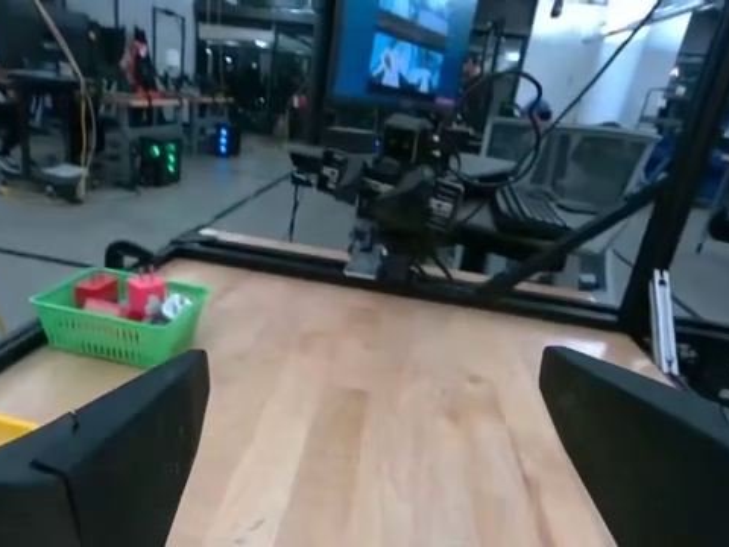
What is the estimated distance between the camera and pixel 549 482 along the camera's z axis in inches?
16.98

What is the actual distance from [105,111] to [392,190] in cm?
464.3

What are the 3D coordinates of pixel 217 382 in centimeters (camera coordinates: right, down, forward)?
(-15.0, 11.1, 49.2)

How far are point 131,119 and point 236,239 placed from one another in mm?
4473

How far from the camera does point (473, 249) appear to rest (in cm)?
108.3

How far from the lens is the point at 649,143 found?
185.4 centimetres

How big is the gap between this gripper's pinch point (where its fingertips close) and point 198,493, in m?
0.314

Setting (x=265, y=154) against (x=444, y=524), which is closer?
(x=444, y=524)

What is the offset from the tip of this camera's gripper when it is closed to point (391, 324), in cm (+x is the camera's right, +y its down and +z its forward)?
(3.3, 5.0, 57.5)

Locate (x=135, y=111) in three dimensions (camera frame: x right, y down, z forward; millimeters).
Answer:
(-2237, -1582, 4651)

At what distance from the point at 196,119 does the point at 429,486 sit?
17.678 feet

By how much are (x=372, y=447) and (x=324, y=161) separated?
0.357 meters

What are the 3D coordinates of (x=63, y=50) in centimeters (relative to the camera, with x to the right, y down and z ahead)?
(-245.1, -181.1, 381.1)

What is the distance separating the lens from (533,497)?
41.2cm

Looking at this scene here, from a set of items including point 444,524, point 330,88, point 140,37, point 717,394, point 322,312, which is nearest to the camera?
point 444,524

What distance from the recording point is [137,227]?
352.6 centimetres

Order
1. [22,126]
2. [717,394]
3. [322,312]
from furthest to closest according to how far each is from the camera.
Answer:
[22,126] → [717,394] → [322,312]

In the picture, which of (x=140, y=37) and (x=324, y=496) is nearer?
(x=324, y=496)

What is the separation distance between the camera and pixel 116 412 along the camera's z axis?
72 millimetres

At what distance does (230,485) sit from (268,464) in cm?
3.7

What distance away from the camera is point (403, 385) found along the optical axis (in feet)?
1.775

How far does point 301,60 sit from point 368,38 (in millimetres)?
4439

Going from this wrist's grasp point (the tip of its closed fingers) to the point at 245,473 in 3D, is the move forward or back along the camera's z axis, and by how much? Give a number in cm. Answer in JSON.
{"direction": "forward", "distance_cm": 27.4}

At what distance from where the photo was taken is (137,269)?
69.1 cm

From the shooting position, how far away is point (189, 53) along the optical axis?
4.912 m

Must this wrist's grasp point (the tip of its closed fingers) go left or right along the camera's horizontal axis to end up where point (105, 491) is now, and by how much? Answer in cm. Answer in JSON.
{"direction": "left", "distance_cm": 3.7}

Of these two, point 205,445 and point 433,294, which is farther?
point 433,294
